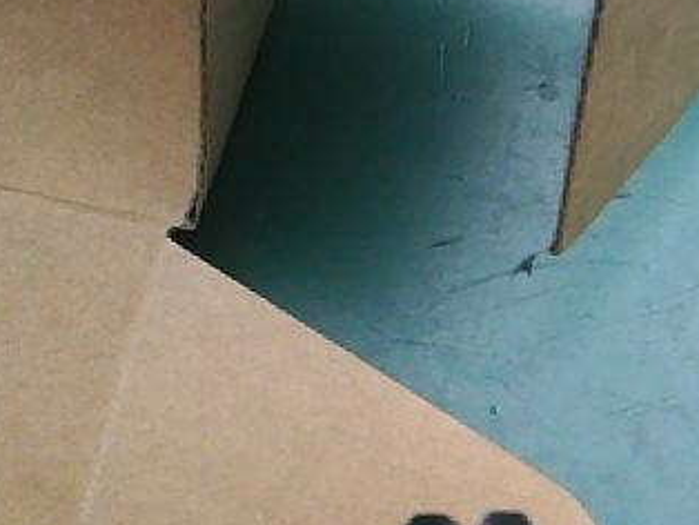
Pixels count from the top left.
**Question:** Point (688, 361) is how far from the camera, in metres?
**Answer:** Point (688, 361) sits about 0.221 m away.

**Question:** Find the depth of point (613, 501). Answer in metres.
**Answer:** Maybe 0.214 m.

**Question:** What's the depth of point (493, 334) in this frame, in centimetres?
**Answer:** That's 22.8 cm.

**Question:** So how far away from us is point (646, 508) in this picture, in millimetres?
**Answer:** About 213 mm.

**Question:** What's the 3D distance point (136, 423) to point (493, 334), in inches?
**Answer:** My estimate is 3.0 in.

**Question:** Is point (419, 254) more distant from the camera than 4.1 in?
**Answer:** Yes

